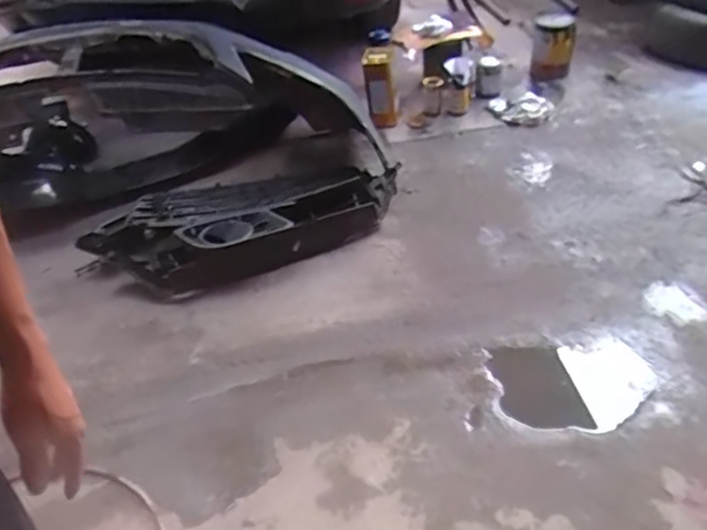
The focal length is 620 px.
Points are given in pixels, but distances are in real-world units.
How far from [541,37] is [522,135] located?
2.007 feet

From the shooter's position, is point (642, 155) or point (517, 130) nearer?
point (642, 155)

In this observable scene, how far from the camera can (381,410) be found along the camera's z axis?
1.402 metres

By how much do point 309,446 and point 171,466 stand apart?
0.310 metres

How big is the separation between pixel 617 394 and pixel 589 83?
136.8 centimetres

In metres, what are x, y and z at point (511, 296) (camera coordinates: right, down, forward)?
(0.414, 0.084, 1.633)

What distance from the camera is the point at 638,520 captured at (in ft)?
3.835

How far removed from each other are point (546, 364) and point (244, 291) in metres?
0.816

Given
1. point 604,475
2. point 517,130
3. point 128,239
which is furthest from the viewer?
point 517,130

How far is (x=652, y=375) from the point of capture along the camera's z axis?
55.62 inches

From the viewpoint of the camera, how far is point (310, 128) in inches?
86.85

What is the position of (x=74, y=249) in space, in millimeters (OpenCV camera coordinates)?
(-766, -42, 1703)

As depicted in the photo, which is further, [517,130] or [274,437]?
[517,130]

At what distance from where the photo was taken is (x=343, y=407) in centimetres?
142.9

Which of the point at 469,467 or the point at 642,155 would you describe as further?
the point at 642,155

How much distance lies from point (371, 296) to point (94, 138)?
120.1cm

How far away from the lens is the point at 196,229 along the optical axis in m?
1.719

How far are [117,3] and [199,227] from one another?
914 millimetres

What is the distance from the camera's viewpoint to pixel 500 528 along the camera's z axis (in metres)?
1.192

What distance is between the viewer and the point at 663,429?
129.6 centimetres

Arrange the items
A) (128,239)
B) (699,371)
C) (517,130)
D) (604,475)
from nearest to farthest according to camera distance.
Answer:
(604,475)
(699,371)
(128,239)
(517,130)

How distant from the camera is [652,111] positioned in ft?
6.926

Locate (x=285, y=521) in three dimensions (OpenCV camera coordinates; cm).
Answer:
(-13.7, 51.5, 124.4)
